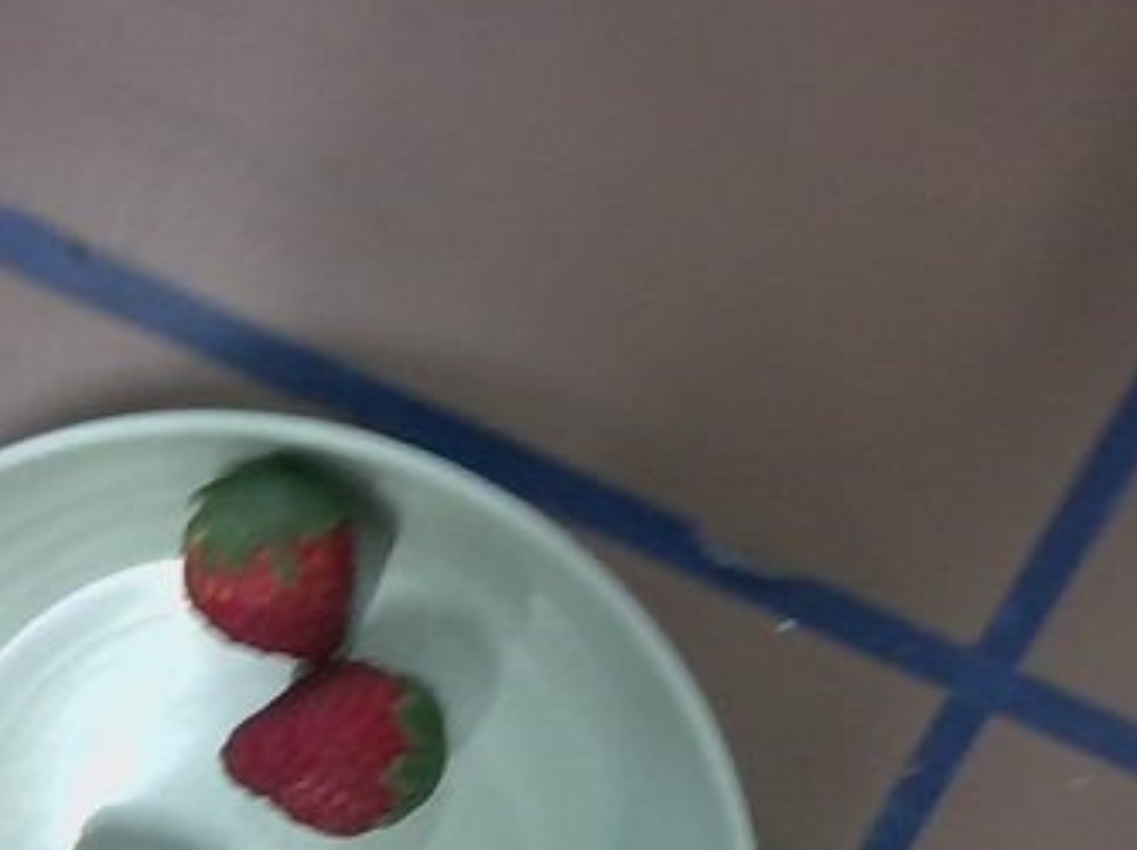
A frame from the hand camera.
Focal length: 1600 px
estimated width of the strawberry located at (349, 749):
3.3 cm
